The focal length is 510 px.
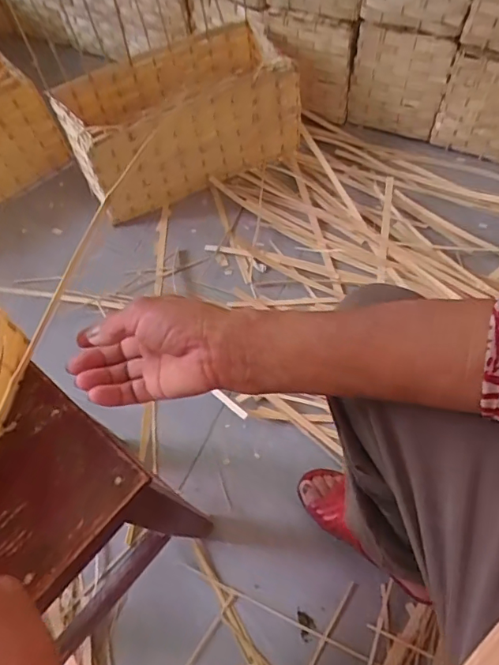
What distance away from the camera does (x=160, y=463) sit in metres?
0.818

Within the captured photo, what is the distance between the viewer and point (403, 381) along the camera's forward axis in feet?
1.060

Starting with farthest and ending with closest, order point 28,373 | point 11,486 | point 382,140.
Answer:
point 382,140 > point 28,373 > point 11,486

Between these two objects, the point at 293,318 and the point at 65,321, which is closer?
the point at 293,318

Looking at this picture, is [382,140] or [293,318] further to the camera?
[382,140]

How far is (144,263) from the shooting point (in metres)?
1.006

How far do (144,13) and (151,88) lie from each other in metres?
0.236

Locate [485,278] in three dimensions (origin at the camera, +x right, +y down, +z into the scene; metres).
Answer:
(0.412, -0.094, 0.887)

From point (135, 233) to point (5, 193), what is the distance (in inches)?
12.60

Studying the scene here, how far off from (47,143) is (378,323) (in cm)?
100.4

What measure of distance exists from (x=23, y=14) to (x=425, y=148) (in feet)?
3.791

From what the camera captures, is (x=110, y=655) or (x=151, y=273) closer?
(x=110, y=655)

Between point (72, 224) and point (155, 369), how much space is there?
779mm

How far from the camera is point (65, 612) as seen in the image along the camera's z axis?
28.46 inches

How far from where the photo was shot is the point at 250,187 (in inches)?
41.38

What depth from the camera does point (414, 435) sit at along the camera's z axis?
13.86 inches

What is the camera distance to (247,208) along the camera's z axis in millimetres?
1030

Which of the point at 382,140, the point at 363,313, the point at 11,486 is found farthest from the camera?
the point at 382,140

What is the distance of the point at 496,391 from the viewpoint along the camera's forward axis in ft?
0.997

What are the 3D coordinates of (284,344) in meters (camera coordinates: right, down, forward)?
(0.023, 0.008, 0.333)

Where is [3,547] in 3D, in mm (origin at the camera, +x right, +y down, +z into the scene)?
(-201, 176, 417)

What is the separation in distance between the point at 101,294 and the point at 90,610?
0.555 m

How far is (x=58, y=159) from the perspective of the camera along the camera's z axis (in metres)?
1.111
